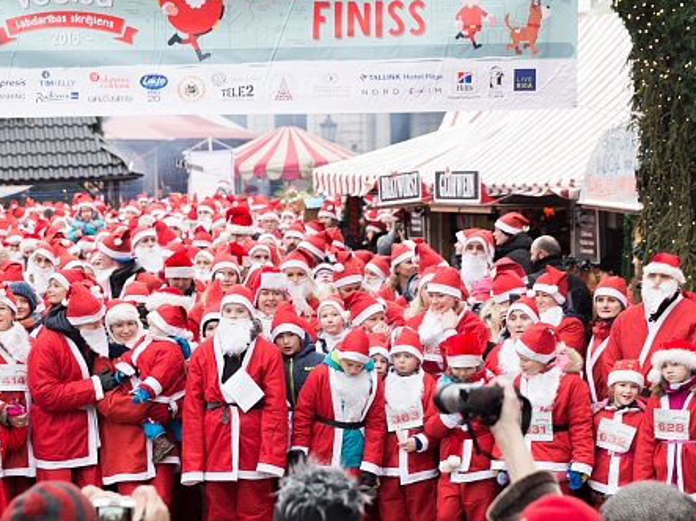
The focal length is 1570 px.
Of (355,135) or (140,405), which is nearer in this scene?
(140,405)

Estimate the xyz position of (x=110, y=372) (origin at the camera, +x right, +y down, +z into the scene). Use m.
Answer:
(-1.52, 0.72, 9.96)

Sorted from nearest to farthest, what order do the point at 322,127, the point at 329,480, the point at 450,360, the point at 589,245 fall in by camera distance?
the point at 329,480, the point at 450,360, the point at 589,245, the point at 322,127

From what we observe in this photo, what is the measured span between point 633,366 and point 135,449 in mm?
3136

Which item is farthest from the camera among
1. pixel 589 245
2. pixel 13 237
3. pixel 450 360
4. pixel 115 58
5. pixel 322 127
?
pixel 322 127

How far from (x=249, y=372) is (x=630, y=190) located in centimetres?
553

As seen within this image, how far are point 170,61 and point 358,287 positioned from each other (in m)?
3.10

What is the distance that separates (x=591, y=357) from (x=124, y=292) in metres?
4.08

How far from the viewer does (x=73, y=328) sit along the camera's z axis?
9977 mm

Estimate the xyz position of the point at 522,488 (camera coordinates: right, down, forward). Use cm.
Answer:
(44, 58, 398)

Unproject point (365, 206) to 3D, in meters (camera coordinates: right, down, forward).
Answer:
(0.29, -0.91, 26.35)

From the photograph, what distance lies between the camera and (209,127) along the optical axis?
54.1 metres

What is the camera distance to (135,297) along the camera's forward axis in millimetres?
12371

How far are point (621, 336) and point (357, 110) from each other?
3.51 metres

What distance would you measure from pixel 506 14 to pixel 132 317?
426cm

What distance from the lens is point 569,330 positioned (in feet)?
37.1

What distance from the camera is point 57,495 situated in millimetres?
3505

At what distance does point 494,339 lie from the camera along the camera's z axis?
38.9 ft

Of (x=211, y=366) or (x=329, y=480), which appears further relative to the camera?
(x=211, y=366)

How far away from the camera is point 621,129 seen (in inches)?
579

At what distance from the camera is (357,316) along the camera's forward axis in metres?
11.3

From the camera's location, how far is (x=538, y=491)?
156 inches

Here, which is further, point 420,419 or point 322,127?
point 322,127
